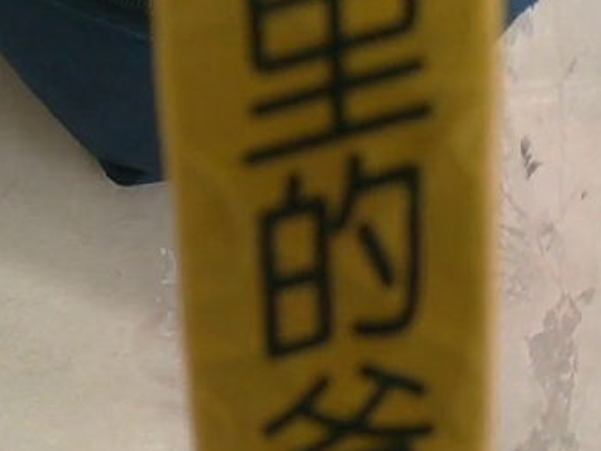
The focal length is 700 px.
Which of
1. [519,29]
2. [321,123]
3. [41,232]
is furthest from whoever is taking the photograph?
[519,29]

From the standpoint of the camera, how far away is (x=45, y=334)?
24.2cm

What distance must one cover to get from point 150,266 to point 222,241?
0.756ft

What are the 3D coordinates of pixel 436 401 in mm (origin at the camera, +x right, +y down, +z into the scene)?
(9, 12, 46)

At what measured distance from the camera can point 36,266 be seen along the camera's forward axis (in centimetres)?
23.9

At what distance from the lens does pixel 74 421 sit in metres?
0.251

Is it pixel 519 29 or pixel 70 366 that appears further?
pixel 519 29

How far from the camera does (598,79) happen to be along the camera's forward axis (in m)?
0.544

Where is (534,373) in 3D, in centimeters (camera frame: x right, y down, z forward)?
(17.5, 11.1, 50.6)

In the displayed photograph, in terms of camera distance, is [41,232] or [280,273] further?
[41,232]

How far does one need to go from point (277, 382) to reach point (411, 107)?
0.065ft

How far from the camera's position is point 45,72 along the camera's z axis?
190mm

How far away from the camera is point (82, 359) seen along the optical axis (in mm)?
252

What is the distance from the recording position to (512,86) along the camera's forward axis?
451 millimetres

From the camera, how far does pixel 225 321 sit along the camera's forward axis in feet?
0.151

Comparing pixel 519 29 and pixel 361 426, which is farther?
pixel 519 29

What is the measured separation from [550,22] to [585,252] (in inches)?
7.47

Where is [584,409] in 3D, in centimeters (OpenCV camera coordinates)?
(24.5, 15.9, 57.9)

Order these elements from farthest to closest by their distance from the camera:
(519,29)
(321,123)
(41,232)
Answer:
(519,29), (41,232), (321,123)

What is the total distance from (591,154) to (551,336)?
15.0cm

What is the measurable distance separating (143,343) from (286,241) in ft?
0.774

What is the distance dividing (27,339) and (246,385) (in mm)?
212

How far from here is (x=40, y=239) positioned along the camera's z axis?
0.239 m
